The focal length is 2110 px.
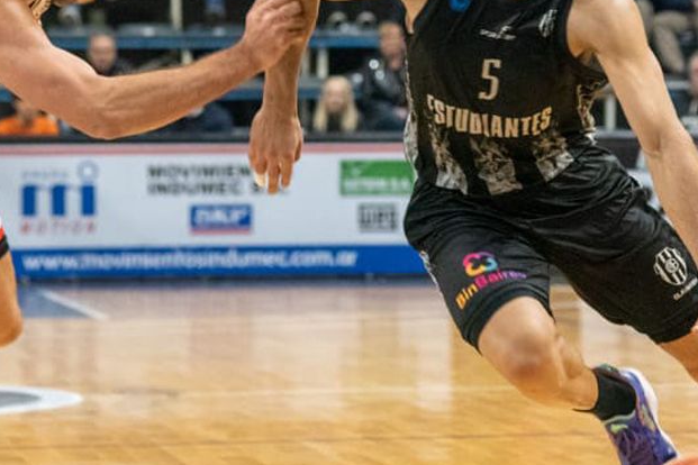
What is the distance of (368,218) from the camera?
17924 mm

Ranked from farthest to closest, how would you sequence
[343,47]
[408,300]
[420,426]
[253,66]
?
[343,47], [408,300], [420,426], [253,66]

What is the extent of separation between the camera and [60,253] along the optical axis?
17.7 meters

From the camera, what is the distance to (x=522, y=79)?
5825 millimetres

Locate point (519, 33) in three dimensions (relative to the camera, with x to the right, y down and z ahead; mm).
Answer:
(471, -551, 5802)

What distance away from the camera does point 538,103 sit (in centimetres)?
587

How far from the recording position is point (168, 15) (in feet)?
67.6

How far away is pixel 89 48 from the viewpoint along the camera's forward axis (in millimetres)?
18204

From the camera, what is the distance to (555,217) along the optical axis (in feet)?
19.5

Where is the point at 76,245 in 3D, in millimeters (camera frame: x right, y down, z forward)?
(-2247, 104, 17746)

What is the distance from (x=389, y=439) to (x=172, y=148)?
933 centimetres

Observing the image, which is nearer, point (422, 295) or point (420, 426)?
point (420, 426)

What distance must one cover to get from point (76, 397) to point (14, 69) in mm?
4604

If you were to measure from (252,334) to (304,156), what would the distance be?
182 inches

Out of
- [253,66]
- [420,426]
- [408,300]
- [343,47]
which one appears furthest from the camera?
[343,47]

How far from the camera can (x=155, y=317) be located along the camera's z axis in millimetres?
14551

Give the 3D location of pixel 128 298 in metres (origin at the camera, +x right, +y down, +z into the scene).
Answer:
(-1.67, 0.50, 16.24)

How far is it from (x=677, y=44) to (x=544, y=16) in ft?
45.1

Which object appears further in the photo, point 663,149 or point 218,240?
point 218,240

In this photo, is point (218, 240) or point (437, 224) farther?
point (218, 240)

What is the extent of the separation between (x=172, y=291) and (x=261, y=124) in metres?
11.3

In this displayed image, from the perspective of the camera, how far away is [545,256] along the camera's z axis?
5.98m

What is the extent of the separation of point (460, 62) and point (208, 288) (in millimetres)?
11604
